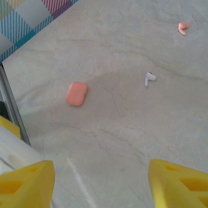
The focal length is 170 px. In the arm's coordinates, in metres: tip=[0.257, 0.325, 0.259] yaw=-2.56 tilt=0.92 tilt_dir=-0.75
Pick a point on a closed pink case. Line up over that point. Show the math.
Closed pink case: pixel (76, 93)
Going straight down, the gripper lands at: (141, 177)
Error right in the picture ≈ -0.128 m
Error up in the picture ≈ 0.185 m
Picture right, in the arm's axes = (cos(yaw), sin(yaw)) = (cos(-2.56), sin(-2.56)) = (-0.836, -0.549)
Picture up, in the arm's axes = (-sin(yaw), cos(yaw)) = (0.549, -0.836)
Move = error right × picture right + error up × picture up = -0.128 × (-0.836, -0.549) + 0.185 × (0.549, -0.836) = (0.209, -0.084) m
Target = tip + move = (0.257, 0.325) + (0.209, -0.084) = (0.466, 0.241) m
Length of the move = √(0.209² + (-0.084)²) = 0.225 m
Lined up to begin with (within 0.02 m)? 0.225 ≥ 0.02, so no
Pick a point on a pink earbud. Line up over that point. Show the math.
Pink earbud: pixel (183, 27)
Going straight down, the gripper lands at: (141, 177)
Error right in the picture ≈ 0.129 m
Error up in the picture ≈ 0.309 m
Picture right, in the arm's axes = (cos(yaw), sin(yaw)) = (cos(-2.56), sin(-2.56)) = (-0.836, -0.549)
Picture up, in the arm's axes = (-sin(yaw), cos(yaw)) = (0.549, -0.836)
Move = error right × picture right + error up × picture up = 0.129 × (-0.836, -0.549) + 0.309 × (0.549, -0.836) = (0.062, -0.329) m
Target = tip + move = (0.257, 0.325) + (0.062, -0.329) = (0.319, -0.004) m
Length of the move = √(0.062² + (-0.329)²) = 0.335 m
Lined up to begin with (within 0.02 m)? 0.335 ≥ 0.02, so no
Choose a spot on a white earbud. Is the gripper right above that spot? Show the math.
White earbud: pixel (149, 79)
Going straight down, the gripper lands at: (141, 177)
Error right in the picture ≈ 0.039 m
Error up in the picture ≈ 0.196 m
Picture right, in the arm's axes = (cos(yaw), sin(yaw)) = (cos(-2.56), sin(-2.56)) = (-0.836, -0.549)
Picture up, in the arm's axes = (-sin(yaw), cos(yaw)) = (0.549, -0.836)
Move = error right × picture right + error up × picture up = 0.039 × (-0.836, -0.549) + 0.196 × (0.549, -0.836) = (0.075, -0.185) m
Target = tip + move = (0.257, 0.325) + (0.075, -0.185) = (0.332, 0.140) m
Length of the move = √(0.075² + (-0.185)²) = 0.200 m
Lined up (within 0.02 m)? 0.200 ≥ 0.02, so no
